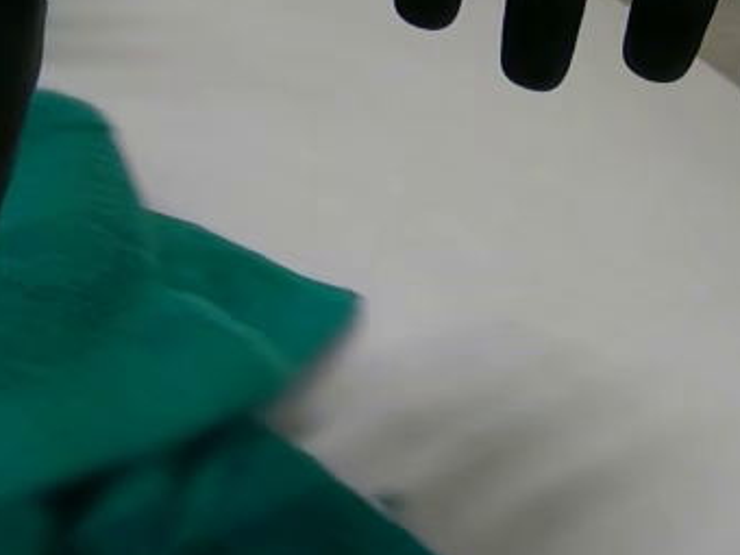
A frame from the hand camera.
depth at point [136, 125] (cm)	35.7
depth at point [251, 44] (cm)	44.0
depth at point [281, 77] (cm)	42.4
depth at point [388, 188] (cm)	37.7
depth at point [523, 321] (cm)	33.6
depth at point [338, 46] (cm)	46.8
